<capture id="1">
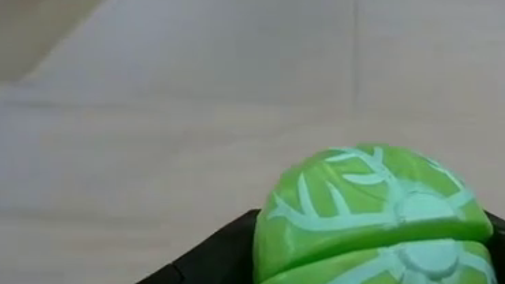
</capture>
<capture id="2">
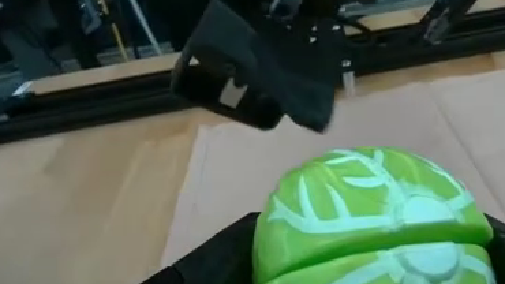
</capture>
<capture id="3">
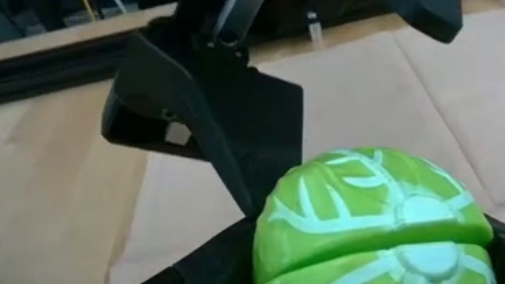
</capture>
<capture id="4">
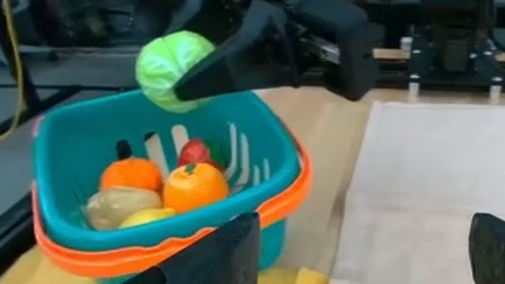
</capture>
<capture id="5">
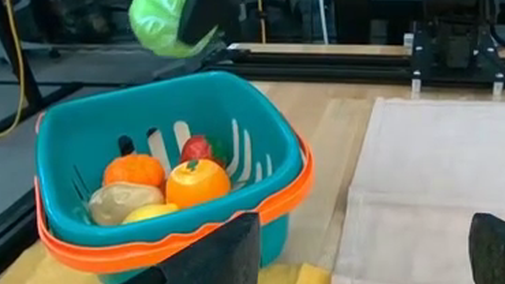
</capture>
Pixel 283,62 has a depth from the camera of 68.4 cm.
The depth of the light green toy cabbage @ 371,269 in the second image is 6.5 cm.
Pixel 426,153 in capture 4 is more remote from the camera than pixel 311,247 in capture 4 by 9.3 cm.
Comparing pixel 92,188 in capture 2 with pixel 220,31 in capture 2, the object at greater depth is pixel 92,188 in capture 2.
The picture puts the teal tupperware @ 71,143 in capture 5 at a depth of 40.0 cm.
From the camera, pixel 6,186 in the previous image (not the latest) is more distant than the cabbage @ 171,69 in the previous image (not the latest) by 185.6 cm.
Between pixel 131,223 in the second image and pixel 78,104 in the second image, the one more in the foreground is pixel 131,223 in the second image.
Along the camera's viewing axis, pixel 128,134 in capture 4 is 44.6 cm out.
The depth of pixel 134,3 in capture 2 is 76.9 cm.
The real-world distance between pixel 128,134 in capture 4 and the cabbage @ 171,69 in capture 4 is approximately 18.4 cm.
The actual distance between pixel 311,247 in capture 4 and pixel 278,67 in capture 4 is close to 14.7 cm.
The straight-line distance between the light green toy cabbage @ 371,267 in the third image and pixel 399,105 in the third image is 29.2 cm.
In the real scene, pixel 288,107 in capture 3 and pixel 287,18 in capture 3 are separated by 4.0 cm, point to point.
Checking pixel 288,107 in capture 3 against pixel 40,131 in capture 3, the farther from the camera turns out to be pixel 40,131 in capture 3.
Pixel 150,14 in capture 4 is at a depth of 303.4 cm.
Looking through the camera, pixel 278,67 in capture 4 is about 29.2 cm away.
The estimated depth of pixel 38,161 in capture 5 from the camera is 30.3 cm.
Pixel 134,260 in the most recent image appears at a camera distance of 24.8 cm.
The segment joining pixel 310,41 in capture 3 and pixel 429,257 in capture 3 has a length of 41.2 cm.
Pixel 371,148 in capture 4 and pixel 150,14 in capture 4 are 280.7 cm apart.
